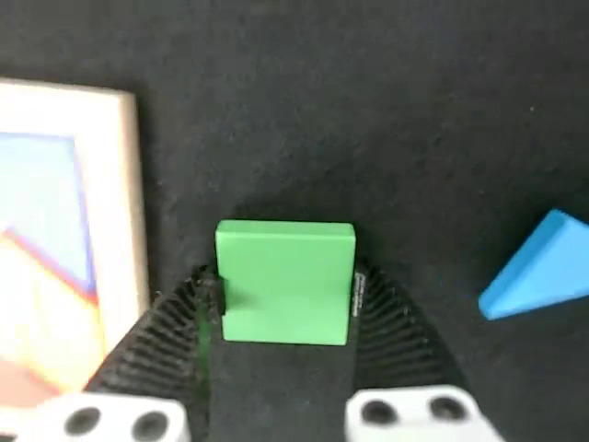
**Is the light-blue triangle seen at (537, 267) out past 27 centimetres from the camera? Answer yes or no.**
no

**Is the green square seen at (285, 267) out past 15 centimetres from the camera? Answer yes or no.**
no

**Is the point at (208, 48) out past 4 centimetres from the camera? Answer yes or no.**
yes

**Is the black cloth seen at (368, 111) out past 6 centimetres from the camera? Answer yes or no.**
yes

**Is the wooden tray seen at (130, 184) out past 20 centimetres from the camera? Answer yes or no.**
no

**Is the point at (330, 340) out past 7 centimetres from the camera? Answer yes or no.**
yes

